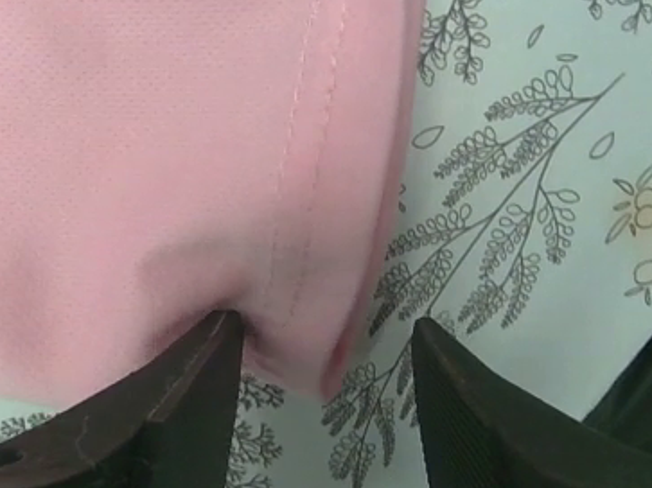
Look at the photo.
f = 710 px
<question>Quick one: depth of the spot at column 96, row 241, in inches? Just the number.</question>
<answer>5.9</answer>
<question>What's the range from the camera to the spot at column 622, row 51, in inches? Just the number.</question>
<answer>5.6</answer>
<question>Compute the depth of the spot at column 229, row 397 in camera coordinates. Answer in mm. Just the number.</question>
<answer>141</answer>
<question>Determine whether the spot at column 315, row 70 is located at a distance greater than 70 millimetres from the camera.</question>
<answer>yes</answer>
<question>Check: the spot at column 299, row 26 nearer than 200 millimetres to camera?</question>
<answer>yes</answer>
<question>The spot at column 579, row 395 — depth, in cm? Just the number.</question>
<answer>16.3</answer>
